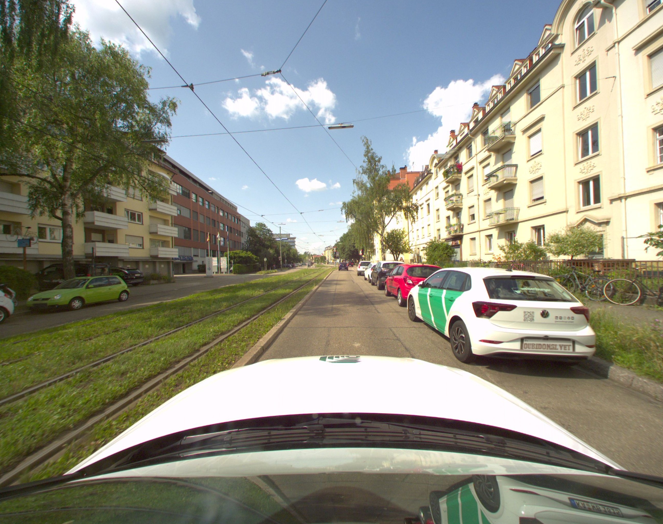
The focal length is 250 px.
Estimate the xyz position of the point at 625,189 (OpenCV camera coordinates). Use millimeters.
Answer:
(14010, -3383, 11545)

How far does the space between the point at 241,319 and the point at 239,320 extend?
0.13 m

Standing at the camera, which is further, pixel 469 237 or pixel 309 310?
pixel 469 237

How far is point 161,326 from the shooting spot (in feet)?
20.6

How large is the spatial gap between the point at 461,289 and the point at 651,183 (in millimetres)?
14026

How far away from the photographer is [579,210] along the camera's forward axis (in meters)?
13.9

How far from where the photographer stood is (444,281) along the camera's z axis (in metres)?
4.71

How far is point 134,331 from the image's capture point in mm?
5702

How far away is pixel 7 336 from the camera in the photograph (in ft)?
19.8

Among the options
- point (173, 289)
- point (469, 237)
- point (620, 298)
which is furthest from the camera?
point (469, 237)

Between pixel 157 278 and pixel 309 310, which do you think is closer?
pixel 309 310

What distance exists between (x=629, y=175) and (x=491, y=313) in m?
15.0

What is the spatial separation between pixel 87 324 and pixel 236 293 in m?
5.86

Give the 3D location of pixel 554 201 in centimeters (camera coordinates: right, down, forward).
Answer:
(1417, -379, 1551)

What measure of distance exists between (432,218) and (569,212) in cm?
2226

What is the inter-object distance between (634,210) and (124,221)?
3849 cm

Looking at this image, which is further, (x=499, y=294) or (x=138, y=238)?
(x=138, y=238)

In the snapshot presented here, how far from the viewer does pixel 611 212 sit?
12.3 m

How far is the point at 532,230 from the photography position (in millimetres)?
17425

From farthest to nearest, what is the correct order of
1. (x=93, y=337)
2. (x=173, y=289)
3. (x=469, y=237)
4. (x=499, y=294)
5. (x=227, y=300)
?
(x=469, y=237) → (x=173, y=289) → (x=227, y=300) → (x=93, y=337) → (x=499, y=294)

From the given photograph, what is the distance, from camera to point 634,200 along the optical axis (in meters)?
11.2

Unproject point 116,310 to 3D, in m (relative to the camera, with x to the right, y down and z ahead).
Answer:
(-8.71, 1.95, 10.30)

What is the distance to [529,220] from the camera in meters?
17.7
